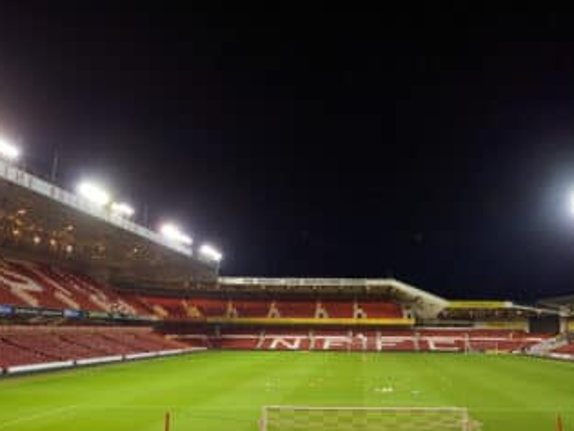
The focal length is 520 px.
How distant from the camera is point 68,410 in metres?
19.9

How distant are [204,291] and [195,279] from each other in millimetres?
3852

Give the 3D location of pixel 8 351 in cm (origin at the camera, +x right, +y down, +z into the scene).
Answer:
(-1582, 797, 3242)

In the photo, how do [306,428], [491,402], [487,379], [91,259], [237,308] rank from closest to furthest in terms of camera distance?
[306,428] → [491,402] → [487,379] → [91,259] → [237,308]

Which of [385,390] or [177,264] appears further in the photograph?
[177,264]

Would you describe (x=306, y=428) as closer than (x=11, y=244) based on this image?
Yes

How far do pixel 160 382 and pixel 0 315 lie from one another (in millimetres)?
14787

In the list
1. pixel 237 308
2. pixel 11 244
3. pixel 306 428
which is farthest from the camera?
pixel 237 308

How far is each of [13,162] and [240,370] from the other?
18.3m

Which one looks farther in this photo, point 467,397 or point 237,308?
point 237,308

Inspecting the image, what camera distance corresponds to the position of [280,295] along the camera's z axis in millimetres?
69742

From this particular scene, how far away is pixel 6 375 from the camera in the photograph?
29.3 meters

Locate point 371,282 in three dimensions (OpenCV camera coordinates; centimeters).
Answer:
(1107, 873, 6554)

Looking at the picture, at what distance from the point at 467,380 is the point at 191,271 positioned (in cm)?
3997

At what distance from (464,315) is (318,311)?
19.1 m

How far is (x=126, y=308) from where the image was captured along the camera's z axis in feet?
175

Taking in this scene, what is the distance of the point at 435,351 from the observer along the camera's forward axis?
54.3 metres

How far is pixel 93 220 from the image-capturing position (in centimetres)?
3858

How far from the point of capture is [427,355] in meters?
49.8

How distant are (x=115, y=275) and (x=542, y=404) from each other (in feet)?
175

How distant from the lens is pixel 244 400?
21.4 meters

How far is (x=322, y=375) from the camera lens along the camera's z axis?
30.7 metres

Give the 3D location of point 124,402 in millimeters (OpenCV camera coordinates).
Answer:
(-6268, 7446, 21432)
